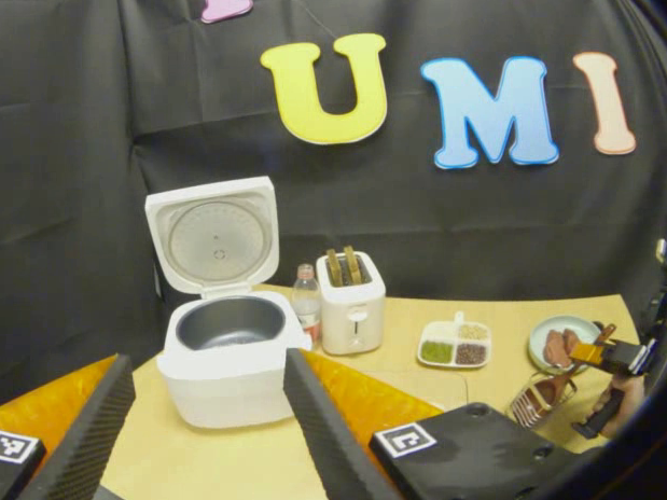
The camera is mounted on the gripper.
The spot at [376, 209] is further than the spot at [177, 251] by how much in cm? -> 31.7cm
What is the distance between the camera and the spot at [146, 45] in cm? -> 86.5cm
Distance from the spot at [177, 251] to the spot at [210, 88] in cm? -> 62.6cm
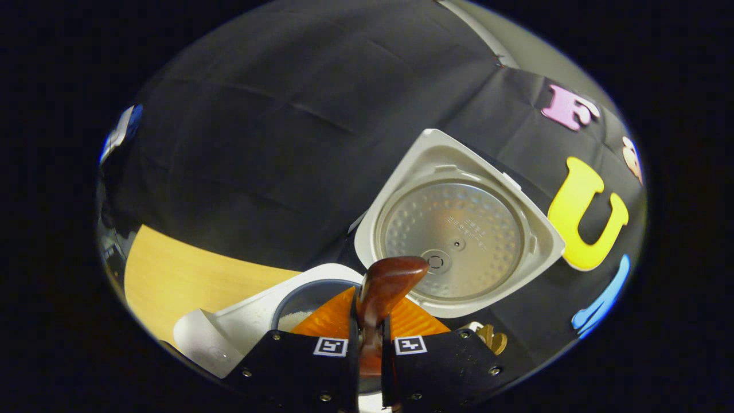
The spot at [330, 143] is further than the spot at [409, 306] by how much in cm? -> 48.6cm
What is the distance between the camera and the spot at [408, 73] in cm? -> 48.0cm
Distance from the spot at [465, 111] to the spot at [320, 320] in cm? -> 73.4cm
